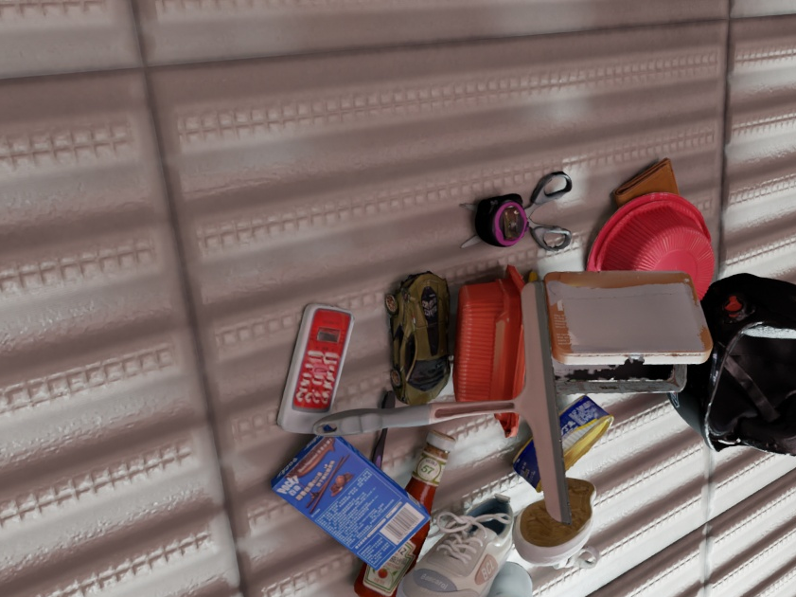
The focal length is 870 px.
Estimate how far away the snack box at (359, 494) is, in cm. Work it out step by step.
Edge pixels: (296, 454), (403, 544)
True size ~ 14.9 cm
Size in pixels = sqrt((403 - 296)**2 + (544 - 454)**2) = 140 px
Distance from the camera = focal length * true size / size in pixels = 870 * 14.9 / 140 = 92.6 cm
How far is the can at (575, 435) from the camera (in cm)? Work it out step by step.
Edge pixels: (521, 477), (602, 407)
True size ~ 13.8 cm
Size in pixels = sqrt((602 - 521)**2 + (477 - 407)**2) = 107 px
Distance from the camera = focal length * true size / size in pixels = 870 * 13.8 / 107 = 112.2 cm
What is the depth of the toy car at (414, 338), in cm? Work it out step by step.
Edge pixels: (416, 273), (425, 403)
True size ~ 14.5 cm
Size in pixels = sqrt((425 - 416)**2 + (403 - 273)**2) = 130 px
Distance from the camera = focal length * true size / size in pixels = 870 * 14.5 / 130 = 97.0 cm
